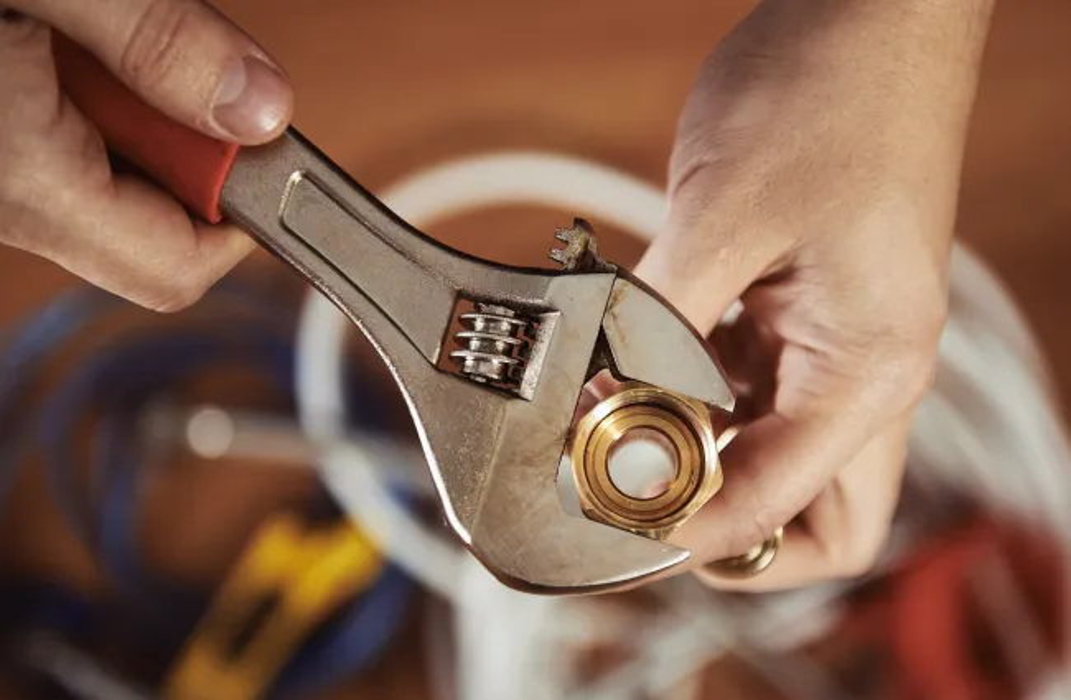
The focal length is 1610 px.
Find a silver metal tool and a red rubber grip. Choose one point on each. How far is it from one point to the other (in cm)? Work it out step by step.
Silver metal tool: pixel (444, 331), depth ≈ 32.7 cm
Red rubber grip: pixel (145, 132), depth ≈ 34.0 cm
Offset in the image plane ≈ 7.7 cm
Depth offset = 34.0 − 32.7 = 1.3 cm
Total distance = √(offset in the image plane² + depth offset²) = √(7.7² + 1.3²) = 7.8 cm
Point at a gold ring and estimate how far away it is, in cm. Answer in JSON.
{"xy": [748, 559], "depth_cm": 36.7}
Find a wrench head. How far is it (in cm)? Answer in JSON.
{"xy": [537, 432], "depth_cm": 32.1}
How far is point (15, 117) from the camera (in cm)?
34.2
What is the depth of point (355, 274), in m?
0.33
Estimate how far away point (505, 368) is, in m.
0.33
